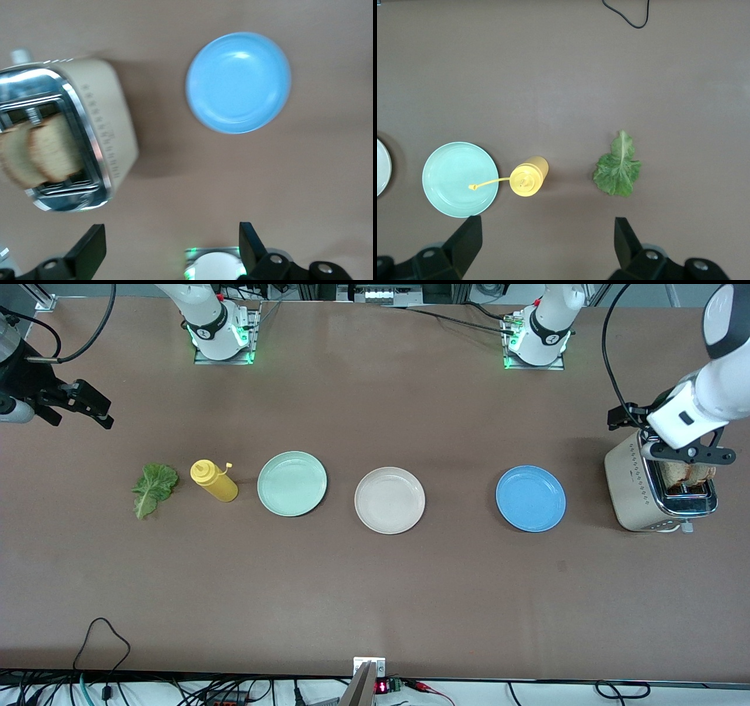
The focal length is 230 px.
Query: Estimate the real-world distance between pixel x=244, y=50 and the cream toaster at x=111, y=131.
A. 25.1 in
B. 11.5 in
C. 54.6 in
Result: B
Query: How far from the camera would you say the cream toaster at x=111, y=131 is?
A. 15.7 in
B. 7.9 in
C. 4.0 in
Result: A
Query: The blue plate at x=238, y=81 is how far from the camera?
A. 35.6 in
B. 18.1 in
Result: B
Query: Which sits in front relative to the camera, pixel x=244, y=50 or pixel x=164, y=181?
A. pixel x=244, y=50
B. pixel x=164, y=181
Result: A
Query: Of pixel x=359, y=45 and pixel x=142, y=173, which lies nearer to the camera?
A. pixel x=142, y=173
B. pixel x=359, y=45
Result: B
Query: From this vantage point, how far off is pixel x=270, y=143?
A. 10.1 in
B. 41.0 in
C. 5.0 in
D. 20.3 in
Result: D
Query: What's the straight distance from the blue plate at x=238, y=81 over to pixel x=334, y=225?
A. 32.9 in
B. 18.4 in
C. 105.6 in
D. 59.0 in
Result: B
